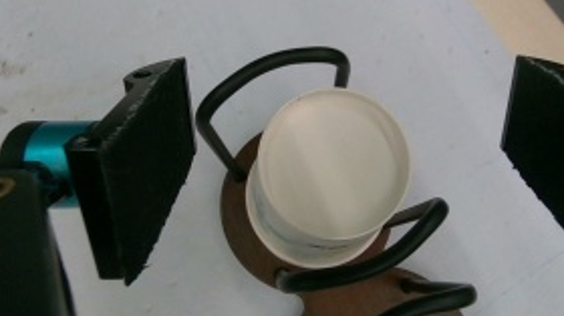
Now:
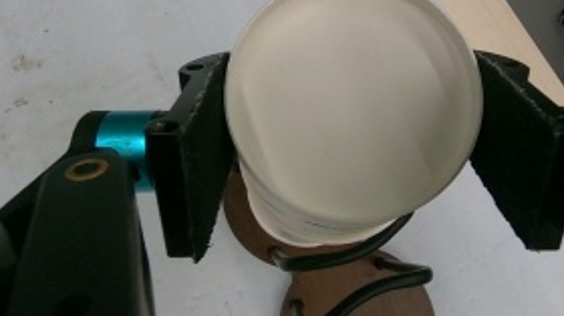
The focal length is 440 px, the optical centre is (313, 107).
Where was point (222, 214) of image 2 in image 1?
[219, 233]
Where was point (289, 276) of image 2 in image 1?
[299, 303]
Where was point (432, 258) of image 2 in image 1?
[469, 278]
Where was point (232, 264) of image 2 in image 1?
[233, 290]
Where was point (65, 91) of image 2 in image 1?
[48, 98]
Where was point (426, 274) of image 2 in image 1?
[467, 294]
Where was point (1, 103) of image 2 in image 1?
out of view
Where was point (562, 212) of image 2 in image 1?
on the gripper
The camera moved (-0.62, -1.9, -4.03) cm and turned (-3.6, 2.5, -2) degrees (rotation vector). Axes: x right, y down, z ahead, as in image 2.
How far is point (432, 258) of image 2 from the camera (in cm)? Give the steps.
Match in image 1: (469, 278)
Lens distortion: small
Corrected for the turn = (469, 278) rotated by (3.6, -2.5, 2) degrees = (439, 250)
Shift in y = 250 - 258 = -8 px, too small to triangulate
Depth by eye ≈ 32.2 cm
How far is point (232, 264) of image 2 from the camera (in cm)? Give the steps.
Match in image 1: (233, 290)
Lens distortion: small
Corrected for the turn = (233, 290) rotated by (3.6, -2.5, 2) degrees = (209, 257)
Shift in x = 209 - 232 = -23 px
Pixels from centre = 209 - 313 = -104 px
Depth = (focal length · move right - pixels from centre · move ahead) / shift = (440 · (-0.62) - (-104) · (-4.03)) / (-23) = (-272.8 - 419.12) / (-23) = -691.92 / (-23) = 30.1 cm
